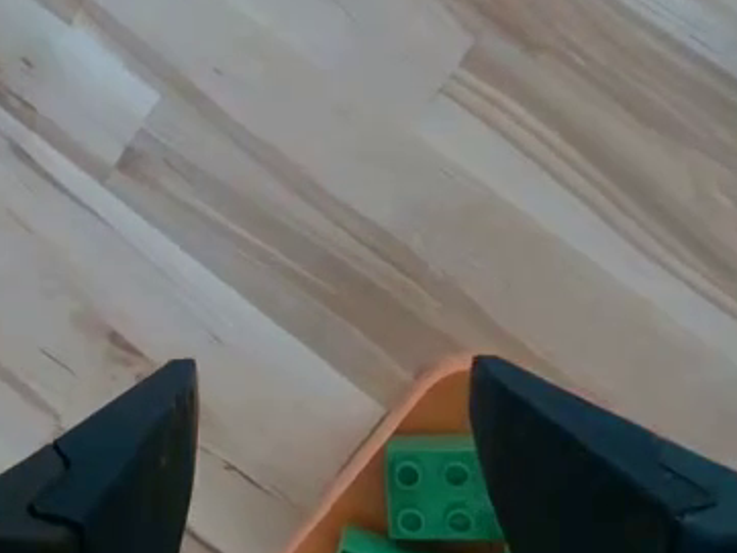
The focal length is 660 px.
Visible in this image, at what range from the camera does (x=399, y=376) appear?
0.830ft

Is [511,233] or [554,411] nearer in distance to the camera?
[554,411]

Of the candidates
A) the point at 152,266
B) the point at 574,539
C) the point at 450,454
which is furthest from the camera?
the point at 152,266

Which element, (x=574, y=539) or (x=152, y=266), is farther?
(x=152, y=266)

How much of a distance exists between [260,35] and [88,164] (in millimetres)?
86

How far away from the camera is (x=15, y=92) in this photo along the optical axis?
25.6 cm

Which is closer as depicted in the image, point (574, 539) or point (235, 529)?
point (574, 539)

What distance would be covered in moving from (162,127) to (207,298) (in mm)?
70

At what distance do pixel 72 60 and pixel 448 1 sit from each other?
0.15 m

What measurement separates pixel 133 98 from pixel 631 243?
193 millimetres

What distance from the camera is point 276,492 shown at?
25.9cm

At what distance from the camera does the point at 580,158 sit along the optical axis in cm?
24.5

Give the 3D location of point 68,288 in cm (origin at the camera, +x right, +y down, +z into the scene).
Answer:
(-12.3, 0.5, 25.9)

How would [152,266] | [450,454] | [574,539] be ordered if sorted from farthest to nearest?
[152,266] > [450,454] > [574,539]

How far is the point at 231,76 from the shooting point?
0.822 ft

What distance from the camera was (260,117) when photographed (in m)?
0.25

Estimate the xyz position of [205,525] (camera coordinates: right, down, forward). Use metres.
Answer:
(-0.066, 0.100, 0.261)

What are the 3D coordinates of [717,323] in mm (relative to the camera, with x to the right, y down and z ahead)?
(119, 16, 246)

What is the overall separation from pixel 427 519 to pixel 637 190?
0.445 ft

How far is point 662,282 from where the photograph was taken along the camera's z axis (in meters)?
0.25

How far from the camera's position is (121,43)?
9.93 inches

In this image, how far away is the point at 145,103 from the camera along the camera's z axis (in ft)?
0.83

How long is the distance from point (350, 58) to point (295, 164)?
0.04 metres
